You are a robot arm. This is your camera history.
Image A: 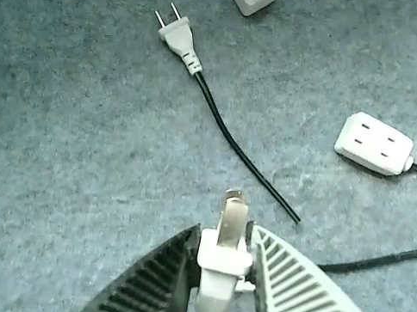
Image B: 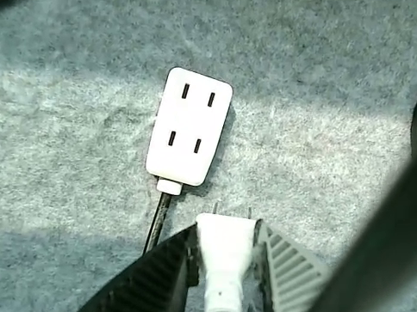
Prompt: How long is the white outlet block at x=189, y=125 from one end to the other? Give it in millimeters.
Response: I'd put the white outlet block at x=189, y=125 at 55 millimeters.

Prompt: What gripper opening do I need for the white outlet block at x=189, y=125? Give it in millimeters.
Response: Around 34 millimeters, I'd say.

